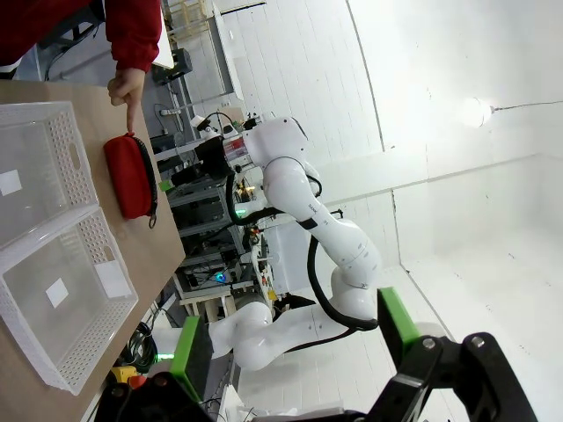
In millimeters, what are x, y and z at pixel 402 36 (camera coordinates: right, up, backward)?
(1700, 2556, -3823)

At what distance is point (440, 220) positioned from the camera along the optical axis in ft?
15.680

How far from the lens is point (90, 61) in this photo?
105.1cm

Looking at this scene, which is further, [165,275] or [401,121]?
[401,121]

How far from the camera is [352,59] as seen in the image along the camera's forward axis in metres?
3.977

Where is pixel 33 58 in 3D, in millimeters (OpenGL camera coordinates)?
(-1339, 851, -1185)

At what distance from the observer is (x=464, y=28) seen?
3.679 m

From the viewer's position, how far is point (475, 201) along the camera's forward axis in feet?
15.279

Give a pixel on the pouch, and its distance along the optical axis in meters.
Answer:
(129,175), 0.716 meters

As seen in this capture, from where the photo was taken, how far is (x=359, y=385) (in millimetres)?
2935

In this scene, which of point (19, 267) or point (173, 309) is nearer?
point (19, 267)

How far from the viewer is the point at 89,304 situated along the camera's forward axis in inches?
21.05

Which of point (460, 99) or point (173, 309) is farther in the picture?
point (460, 99)

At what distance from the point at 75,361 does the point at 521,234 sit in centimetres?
623.0

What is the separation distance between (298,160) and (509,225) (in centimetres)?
577.4

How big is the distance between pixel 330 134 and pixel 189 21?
2427mm

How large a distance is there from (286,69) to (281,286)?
2893 mm

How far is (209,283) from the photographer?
298.4 centimetres
